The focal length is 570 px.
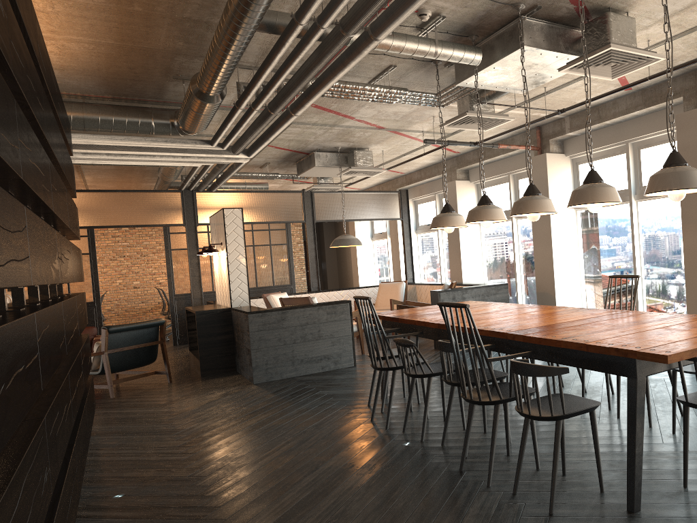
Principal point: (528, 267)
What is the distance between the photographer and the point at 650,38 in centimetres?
504

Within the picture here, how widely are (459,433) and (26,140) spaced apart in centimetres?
295

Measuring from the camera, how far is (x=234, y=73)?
5.18 m

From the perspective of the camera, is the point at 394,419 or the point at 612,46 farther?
the point at 394,419

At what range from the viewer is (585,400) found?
121 inches

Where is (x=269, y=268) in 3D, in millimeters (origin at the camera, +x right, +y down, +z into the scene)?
(-5196, 29, 11394)

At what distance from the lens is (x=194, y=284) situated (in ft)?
31.9

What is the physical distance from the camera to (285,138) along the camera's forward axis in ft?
26.1

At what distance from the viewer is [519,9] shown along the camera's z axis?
416 cm

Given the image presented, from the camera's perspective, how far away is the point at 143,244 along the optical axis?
13.2m

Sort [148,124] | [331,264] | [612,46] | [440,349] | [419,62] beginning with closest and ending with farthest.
[440,349] → [612,46] → [419,62] → [148,124] → [331,264]

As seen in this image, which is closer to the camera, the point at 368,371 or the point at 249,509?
the point at 249,509

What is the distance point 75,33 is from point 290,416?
3340 millimetres

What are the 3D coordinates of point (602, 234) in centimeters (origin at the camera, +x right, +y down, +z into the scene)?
(107, -47, 810)

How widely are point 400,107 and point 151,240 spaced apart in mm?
9932

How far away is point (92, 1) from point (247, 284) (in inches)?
171

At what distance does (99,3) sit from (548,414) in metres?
3.91

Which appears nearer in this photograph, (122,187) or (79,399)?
(79,399)

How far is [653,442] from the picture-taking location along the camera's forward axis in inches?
144

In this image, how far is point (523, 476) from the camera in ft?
10.7

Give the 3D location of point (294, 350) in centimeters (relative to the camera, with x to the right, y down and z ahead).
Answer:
(-275, 98, 666)

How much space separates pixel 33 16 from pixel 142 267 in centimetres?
1224

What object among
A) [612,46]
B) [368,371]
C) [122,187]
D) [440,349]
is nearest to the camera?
[440,349]
